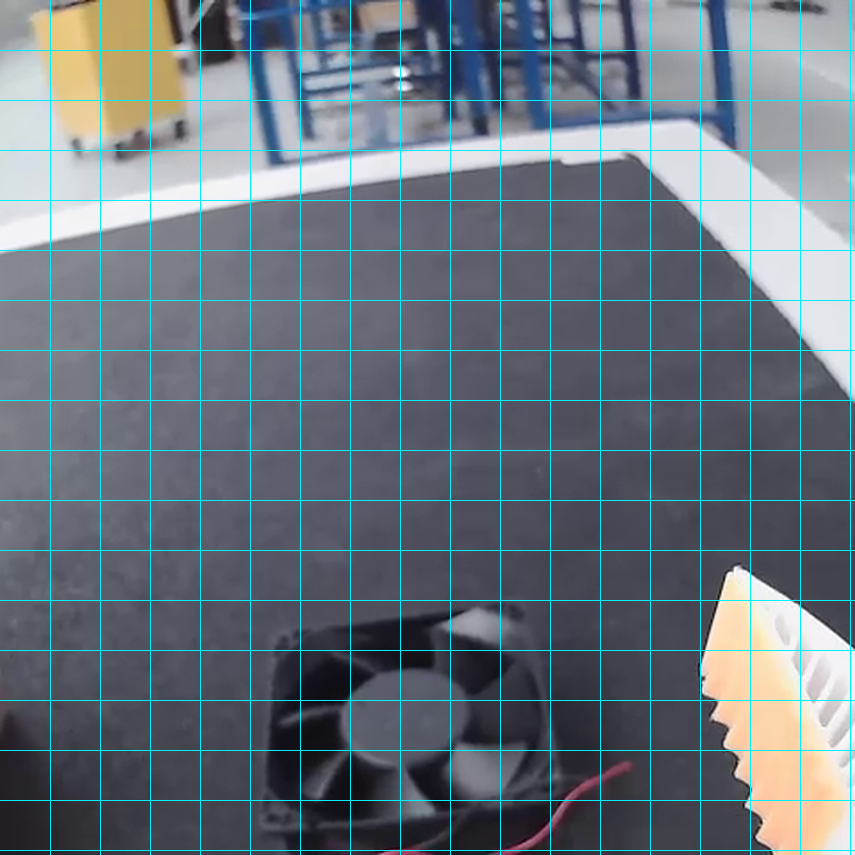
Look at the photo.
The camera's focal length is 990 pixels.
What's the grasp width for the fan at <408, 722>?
0.091 m

